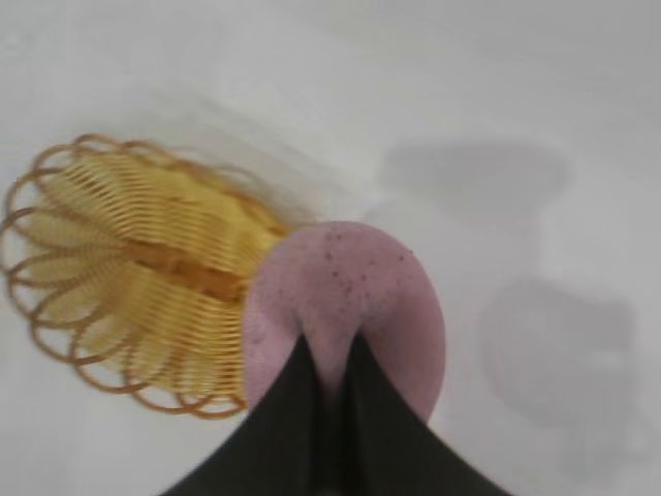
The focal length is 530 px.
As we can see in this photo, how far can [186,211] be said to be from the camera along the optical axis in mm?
289

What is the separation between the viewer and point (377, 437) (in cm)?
8.0

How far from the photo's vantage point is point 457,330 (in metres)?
0.289

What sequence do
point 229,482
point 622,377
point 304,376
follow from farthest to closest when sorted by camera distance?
point 622,377 > point 304,376 > point 229,482

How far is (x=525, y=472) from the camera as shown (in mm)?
279

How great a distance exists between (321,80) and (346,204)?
7.5 centimetres

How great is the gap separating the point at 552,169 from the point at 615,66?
0.200 ft

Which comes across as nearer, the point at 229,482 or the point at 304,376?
the point at 229,482

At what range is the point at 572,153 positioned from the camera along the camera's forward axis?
28.0cm

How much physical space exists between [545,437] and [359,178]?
0.170 meters

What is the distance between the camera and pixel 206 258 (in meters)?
0.286

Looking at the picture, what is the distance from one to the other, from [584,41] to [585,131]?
1.87 inches

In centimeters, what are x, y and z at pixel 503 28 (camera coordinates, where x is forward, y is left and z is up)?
(29.1, -9.2, 11.3)

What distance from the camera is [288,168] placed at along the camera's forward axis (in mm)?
315

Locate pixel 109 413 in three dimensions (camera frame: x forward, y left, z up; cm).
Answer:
(33.4, 14.0, -11.1)

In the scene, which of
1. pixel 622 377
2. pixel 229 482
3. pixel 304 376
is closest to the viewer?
pixel 229 482

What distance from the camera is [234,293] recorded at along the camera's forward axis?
11.19 inches

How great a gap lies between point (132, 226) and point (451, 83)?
7.56 inches

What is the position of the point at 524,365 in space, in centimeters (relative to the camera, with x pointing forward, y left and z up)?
(28.1, -10.0, -6.8)

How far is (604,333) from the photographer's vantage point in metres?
0.273

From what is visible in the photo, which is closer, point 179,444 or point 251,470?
point 251,470

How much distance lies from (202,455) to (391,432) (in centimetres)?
27.4
